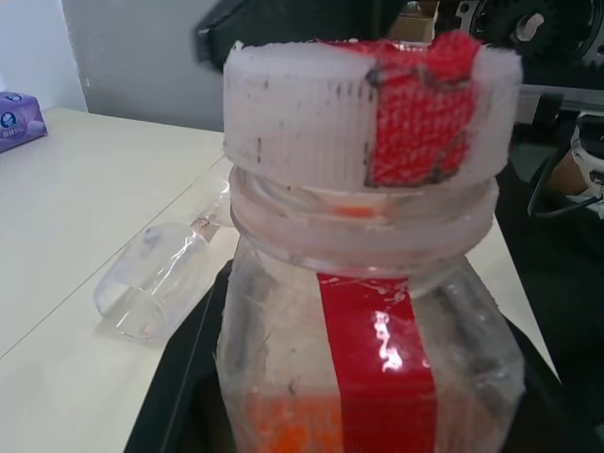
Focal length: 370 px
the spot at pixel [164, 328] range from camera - 28.6 cm
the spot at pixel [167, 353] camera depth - 6.6 cm
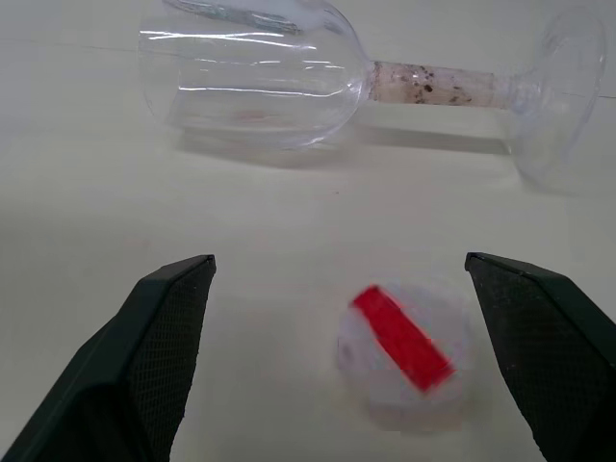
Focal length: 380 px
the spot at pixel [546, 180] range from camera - 18.7 cm
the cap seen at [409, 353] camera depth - 10.6 cm
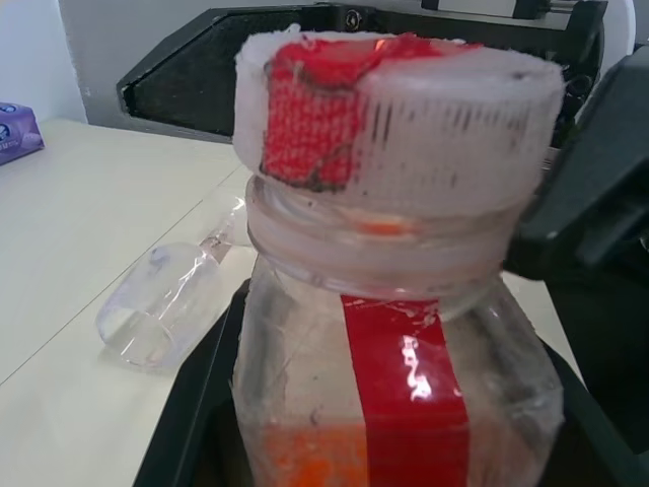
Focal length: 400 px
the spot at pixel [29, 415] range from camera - 24.4 cm
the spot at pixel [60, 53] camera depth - 73.2 cm
